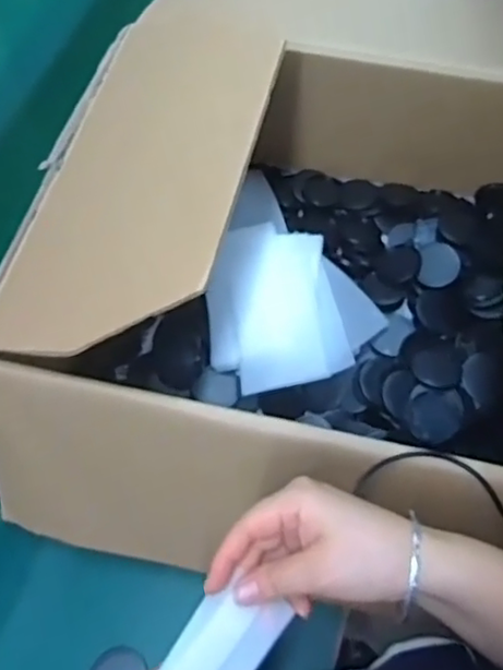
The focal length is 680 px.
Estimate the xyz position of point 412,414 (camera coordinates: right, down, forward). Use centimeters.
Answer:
(15.8, 7.4, 67.0)

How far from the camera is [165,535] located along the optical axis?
2.023ft

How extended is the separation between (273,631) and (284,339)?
1.109 feet

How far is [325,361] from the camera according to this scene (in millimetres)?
679

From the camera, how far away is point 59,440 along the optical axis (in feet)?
1.886

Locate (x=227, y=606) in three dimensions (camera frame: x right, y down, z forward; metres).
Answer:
(-0.014, 0.158, 0.425)

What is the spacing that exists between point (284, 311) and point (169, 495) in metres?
0.237

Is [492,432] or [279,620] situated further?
[492,432]

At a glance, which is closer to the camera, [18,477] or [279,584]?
[279,584]

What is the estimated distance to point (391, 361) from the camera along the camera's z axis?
2.334ft

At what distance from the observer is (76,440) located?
57.1cm

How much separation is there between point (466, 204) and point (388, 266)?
12.8 centimetres

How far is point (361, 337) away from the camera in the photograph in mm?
709

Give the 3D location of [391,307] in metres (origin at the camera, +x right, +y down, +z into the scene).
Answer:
(0.153, -0.033, 0.740)

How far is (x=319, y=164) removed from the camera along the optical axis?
38.51 inches

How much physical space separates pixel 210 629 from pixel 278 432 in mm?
149

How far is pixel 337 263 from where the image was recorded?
750 millimetres

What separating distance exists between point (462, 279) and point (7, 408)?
0.473 m

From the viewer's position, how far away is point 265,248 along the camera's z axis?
0.758m

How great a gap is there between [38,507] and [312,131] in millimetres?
630

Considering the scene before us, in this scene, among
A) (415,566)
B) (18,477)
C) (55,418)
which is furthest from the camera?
(18,477)

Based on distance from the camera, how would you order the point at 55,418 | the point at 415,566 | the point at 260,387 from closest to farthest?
the point at 415,566
the point at 55,418
the point at 260,387
